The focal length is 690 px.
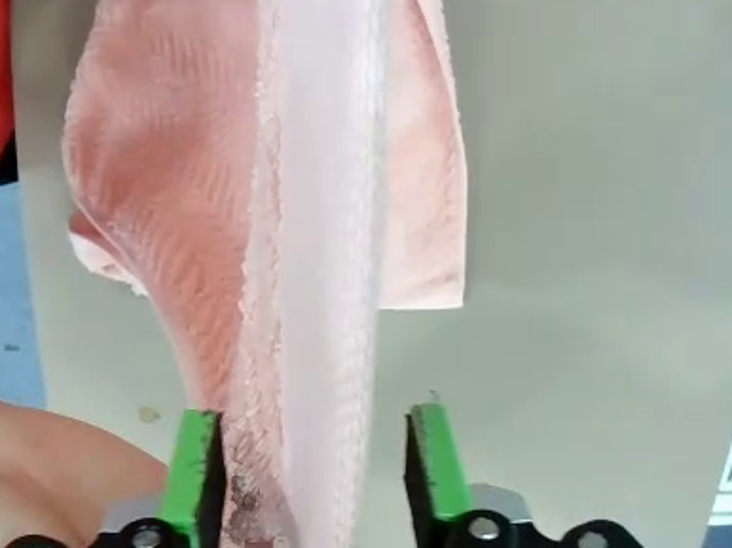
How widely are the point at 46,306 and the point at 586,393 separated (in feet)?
1.48

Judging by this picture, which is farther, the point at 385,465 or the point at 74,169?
the point at 385,465

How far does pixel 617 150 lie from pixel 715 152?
7.8cm

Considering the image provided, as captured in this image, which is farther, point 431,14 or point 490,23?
point 490,23

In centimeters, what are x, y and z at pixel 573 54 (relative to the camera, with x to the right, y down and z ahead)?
(14.5, -15.1, 44.6)

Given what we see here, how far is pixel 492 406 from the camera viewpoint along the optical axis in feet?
1.73

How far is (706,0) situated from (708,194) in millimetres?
140

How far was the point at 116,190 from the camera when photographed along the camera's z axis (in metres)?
0.40

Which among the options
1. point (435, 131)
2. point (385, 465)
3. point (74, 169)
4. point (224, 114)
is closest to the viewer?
point (224, 114)

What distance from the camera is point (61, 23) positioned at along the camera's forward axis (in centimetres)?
47.5

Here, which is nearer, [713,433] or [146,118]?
[146,118]

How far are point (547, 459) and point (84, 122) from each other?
431 mm

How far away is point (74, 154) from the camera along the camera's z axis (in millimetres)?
416

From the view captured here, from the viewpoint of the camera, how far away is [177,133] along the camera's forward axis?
39.1cm

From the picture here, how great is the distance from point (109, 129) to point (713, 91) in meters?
0.42

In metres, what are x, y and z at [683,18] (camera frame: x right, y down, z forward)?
(0.227, -0.178, 0.429)

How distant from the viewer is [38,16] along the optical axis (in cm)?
47.5

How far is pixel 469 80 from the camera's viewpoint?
0.46 m

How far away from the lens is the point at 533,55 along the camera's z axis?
45.0 centimetres

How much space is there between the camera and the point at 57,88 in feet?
1.61

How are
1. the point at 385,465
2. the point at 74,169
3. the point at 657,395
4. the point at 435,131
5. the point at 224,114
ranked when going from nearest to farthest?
the point at 224,114 < the point at 74,169 < the point at 435,131 < the point at 657,395 < the point at 385,465

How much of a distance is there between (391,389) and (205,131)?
25.2cm

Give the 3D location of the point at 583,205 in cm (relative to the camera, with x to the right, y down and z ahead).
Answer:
(15.6, -4.8, 47.5)
